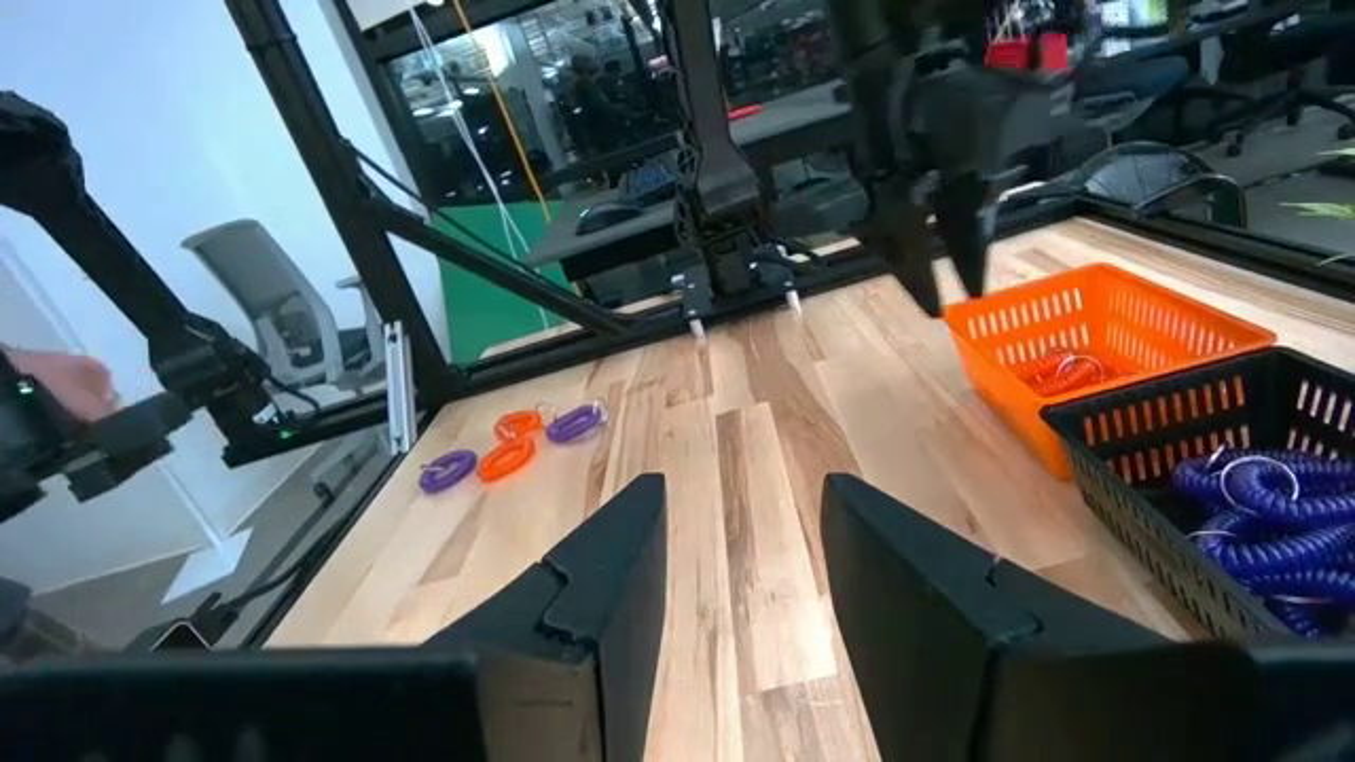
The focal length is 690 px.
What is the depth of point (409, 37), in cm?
286.3
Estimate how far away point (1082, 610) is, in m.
0.064
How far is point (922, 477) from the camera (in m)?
0.392
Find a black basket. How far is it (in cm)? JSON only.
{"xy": [1267, 401], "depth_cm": 31.0}
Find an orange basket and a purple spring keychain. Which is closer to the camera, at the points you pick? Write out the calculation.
Orange basket: pixel (1097, 314), depth ≈ 44.6 cm
Purple spring keychain: pixel (449, 468), depth ≈ 59.8 cm
Compare the depths: 44.6 < 59.8
Closer: orange basket
